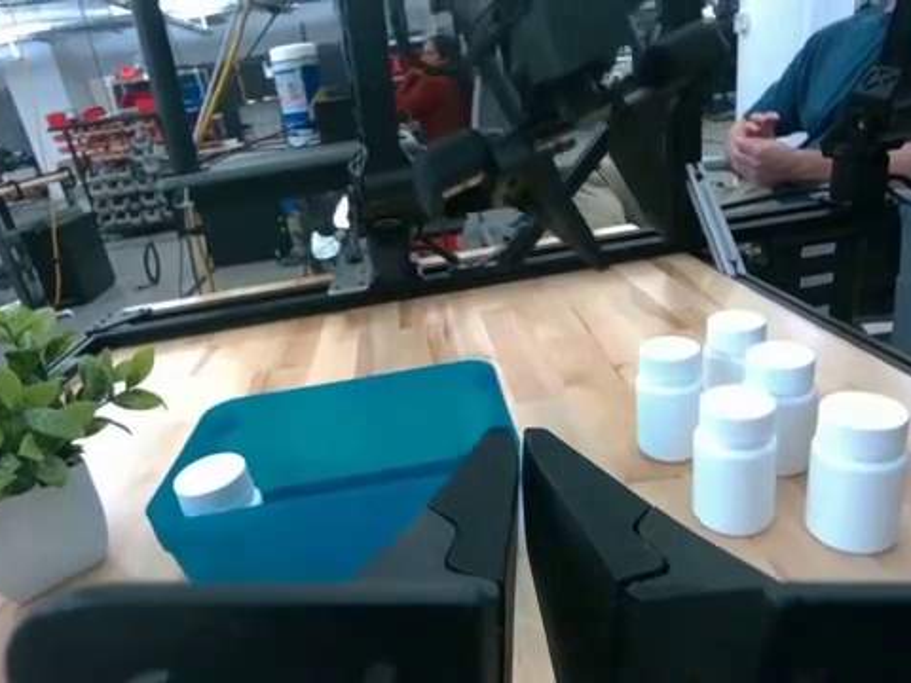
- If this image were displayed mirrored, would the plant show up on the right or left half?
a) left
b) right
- b
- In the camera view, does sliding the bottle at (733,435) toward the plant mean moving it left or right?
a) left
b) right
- a
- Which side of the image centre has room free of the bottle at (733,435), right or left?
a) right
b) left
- b
